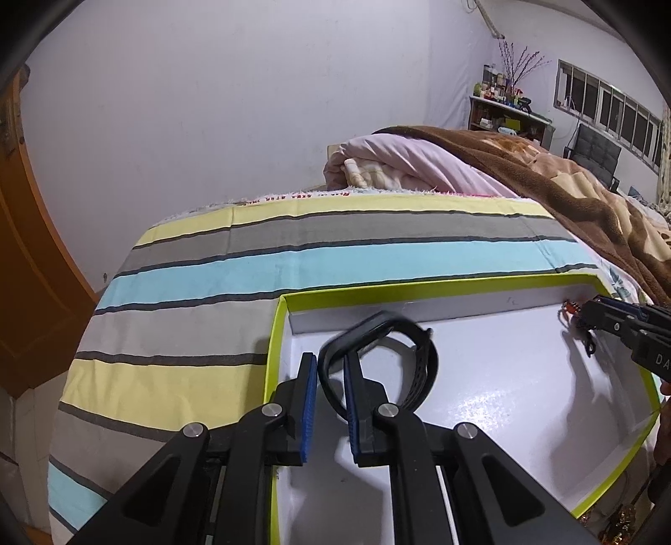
Find the real distance, not the image one, between the spot at pixel column 249, row 125 and the black wristband at column 394, row 356. (in m) 1.118 m
What's the camera's distance to the black wristband at column 394, row 356? (in m) 0.144 m
Tell me how far into the scene the spot at pixel column 450, row 362 sits, measured from the camera. (in m) 0.138 m
Measure how far the spot at pixel column 283, row 123 and the spot at pixel column 450, row 362 are from each other. (in m) 1.182 m
Taking 0.4 m as the threshold, is the spot at pixel column 249, row 125 beyond it from the camera? yes
